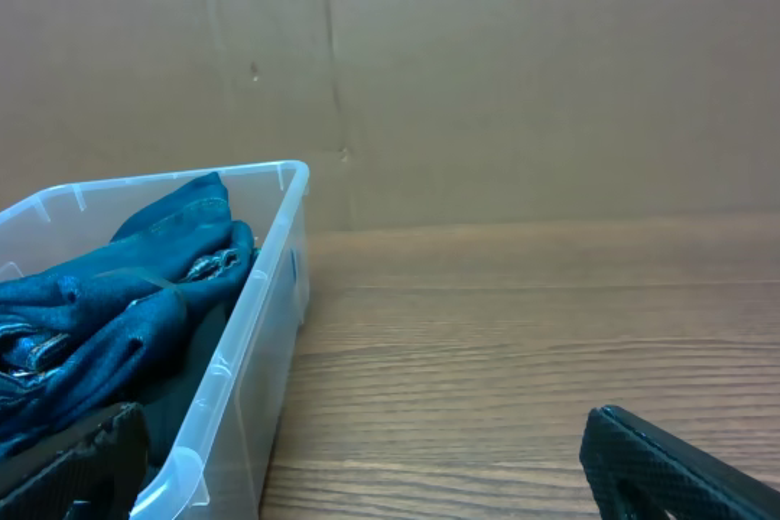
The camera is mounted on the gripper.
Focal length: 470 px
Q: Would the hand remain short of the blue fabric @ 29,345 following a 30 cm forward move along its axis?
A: no
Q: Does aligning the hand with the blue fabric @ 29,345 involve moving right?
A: no
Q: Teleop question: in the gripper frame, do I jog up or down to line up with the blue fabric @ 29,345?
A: down
